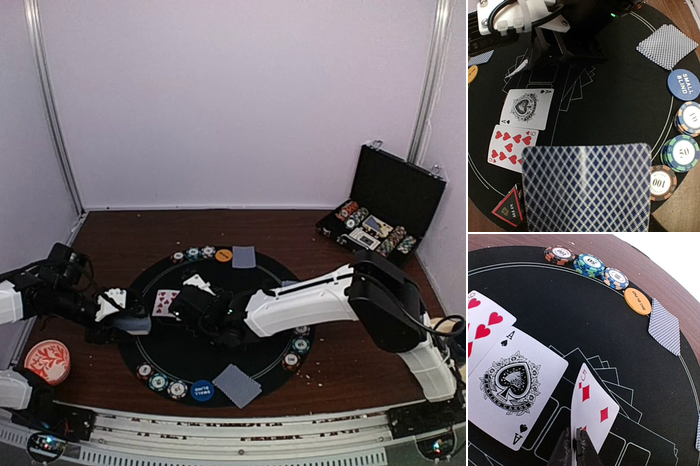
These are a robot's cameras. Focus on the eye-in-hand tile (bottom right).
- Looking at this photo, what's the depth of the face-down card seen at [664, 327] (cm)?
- about 22.8 centimeters
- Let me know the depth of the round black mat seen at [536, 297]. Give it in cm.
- about 15.9 centimeters
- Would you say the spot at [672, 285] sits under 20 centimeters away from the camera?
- no
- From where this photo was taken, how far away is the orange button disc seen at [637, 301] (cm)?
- about 22.3 centimeters
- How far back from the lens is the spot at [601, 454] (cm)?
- about 11.7 centimeters
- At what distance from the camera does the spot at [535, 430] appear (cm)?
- about 10.7 centimeters
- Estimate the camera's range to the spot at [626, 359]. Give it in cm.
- about 17.0 centimeters
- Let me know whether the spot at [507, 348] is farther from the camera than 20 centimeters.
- no
